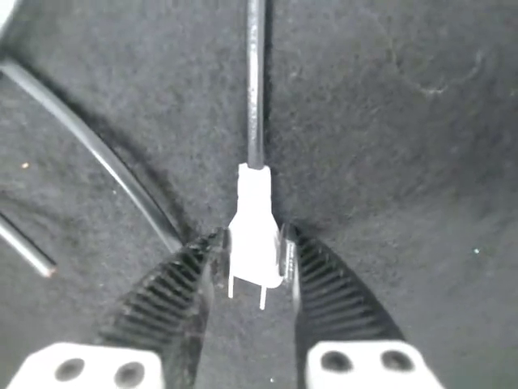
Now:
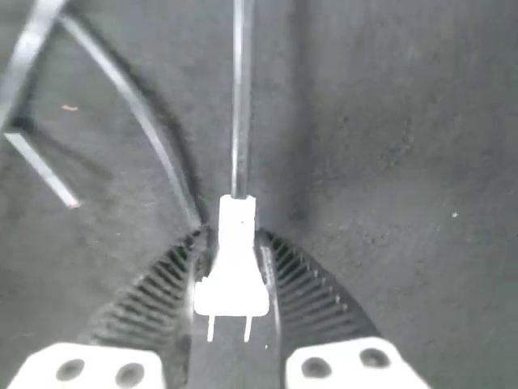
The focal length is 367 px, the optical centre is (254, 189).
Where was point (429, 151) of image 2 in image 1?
[452, 188]
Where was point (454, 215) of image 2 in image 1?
[476, 251]
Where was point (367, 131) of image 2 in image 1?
[380, 170]
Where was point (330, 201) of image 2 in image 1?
[338, 242]
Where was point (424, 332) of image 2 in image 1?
[437, 353]
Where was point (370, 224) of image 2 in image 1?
[382, 261]
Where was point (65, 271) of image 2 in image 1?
[51, 320]
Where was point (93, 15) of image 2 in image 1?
[31, 56]
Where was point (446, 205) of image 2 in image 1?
[468, 240]
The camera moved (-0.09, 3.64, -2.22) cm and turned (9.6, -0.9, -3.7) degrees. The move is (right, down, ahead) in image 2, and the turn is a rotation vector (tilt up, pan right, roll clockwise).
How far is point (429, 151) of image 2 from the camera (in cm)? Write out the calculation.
In image 1: (452, 188)
Lens distortion: small
With the camera's turn undone = (452, 188) rotated by (-9.6, 0.9, 3.7) degrees = (461, 264)
Parallax in y = 264 - 151 = 113 px
Pixels from centre = 264 - 189 = 75 px
Depth = (focal length * move down - pixels from centre * move ahead) / parallax = (367 * 3.64 - 75 * (-2.22)) / 113 = (1335.88 - (-166.5)) / 113 = 1502.38 / 113 = 13.3 cm
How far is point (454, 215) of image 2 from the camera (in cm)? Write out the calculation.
In image 1: (476, 251)
Lens distortion: small
With the camera's turn undone = (476, 251) rotated by (-9.6, 0.9, 3.7) degrees = (488, 333)
Parallax in y = 333 - 215 = 118 px
Pixels from centre = 333 - 189 = 144 px
Depth = (focal length * move down - pixels from centre * move ahead) / parallax = (367 * 3.64 - 144 * (-2.22)) / 118 = (1335.88 - (-319.68)) / 118 = 1655.56 / 118 = 14.0 cm
